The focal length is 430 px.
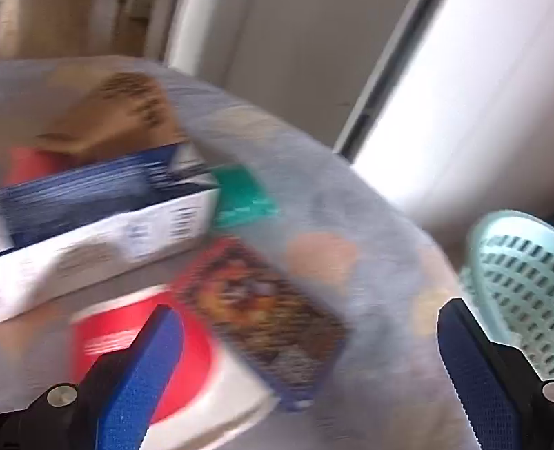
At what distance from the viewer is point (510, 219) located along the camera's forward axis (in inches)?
16.93

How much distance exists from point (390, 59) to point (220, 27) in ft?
1.988

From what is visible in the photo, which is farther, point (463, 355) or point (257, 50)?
point (257, 50)

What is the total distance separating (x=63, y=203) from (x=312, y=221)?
16.9 cm

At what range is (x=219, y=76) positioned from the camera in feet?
3.976

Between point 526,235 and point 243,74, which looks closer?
point 526,235

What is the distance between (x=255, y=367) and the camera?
195 mm

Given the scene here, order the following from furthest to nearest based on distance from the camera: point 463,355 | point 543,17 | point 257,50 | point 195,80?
point 257,50
point 543,17
point 195,80
point 463,355

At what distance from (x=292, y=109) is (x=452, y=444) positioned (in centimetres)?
81.5

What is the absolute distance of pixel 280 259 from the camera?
10.38 inches

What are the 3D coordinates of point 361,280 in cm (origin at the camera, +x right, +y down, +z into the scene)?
(5.5, 3.7, 27.2)

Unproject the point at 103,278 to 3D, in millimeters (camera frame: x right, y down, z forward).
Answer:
(-92, 29, 210)

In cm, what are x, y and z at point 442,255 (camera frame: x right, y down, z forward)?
(13.1, 2.6, 31.9)

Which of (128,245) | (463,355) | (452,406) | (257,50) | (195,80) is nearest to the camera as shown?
(463,355)

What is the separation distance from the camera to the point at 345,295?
0.860 ft

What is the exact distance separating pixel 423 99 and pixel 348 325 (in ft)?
1.999

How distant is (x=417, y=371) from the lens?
23.8 centimetres

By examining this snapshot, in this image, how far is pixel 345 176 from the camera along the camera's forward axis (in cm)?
33.3

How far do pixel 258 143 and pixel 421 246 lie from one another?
148 millimetres

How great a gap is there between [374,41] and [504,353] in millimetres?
695

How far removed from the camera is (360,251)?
11.32 inches

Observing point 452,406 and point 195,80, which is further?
point 195,80

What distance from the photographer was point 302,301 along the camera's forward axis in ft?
0.740
